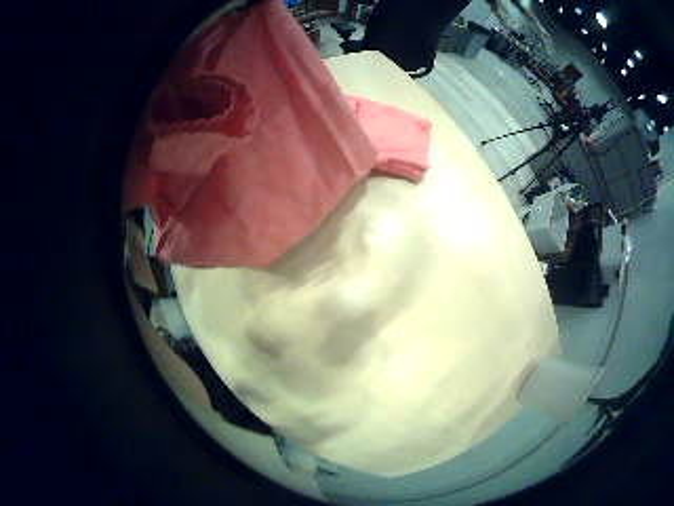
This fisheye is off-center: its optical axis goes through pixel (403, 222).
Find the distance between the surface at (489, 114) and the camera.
About 1.562 m from the camera.

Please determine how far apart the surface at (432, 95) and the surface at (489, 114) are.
The distance is about 0.767 m.

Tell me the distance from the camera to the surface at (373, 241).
0.226 m.

